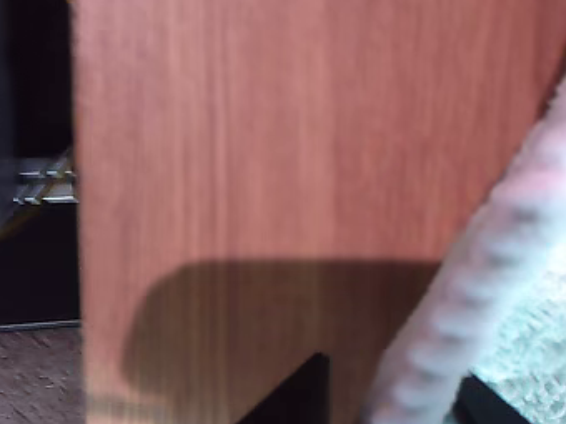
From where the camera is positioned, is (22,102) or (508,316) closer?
(508,316)

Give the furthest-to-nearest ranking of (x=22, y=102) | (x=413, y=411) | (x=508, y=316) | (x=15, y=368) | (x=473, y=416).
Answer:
(x=15, y=368) → (x=22, y=102) → (x=508, y=316) → (x=413, y=411) → (x=473, y=416)

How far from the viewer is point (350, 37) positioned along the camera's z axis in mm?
153

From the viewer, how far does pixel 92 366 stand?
0.156 meters

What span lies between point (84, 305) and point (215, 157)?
3.9cm

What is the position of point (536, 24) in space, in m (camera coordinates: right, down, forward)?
(0.053, -0.040, 0.155)

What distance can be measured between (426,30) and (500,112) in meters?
0.023

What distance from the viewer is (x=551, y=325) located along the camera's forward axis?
0.154 meters

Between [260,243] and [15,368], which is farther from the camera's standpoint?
[15,368]

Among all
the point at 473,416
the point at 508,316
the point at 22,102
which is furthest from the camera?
the point at 22,102

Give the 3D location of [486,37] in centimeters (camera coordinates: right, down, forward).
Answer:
(4.3, -3.7, 15.4)

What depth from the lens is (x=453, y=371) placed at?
0.405ft

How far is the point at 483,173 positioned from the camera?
157 millimetres

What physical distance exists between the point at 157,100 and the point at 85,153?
0.017 metres

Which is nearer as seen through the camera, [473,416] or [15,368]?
[473,416]

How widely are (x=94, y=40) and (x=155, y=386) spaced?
7.0 cm

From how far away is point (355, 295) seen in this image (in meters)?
0.158

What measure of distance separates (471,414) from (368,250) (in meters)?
0.058

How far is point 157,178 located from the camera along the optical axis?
154 millimetres

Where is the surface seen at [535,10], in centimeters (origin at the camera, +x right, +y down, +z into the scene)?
(5.3, -4.2, 15.4)

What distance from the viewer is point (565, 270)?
15.4cm

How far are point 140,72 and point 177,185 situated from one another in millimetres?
23

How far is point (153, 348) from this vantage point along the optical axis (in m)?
0.157
